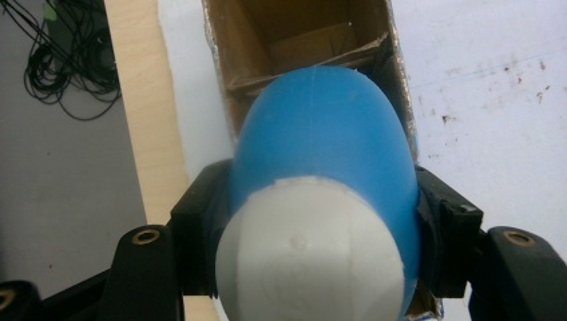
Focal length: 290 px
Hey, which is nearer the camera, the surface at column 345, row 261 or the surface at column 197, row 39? the surface at column 345, row 261
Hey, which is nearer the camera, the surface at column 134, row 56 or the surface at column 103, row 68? the surface at column 134, row 56
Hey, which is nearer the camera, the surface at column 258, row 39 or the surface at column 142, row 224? the surface at column 258, row 39
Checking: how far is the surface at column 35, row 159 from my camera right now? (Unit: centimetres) Somewhere near 122.9 cm.
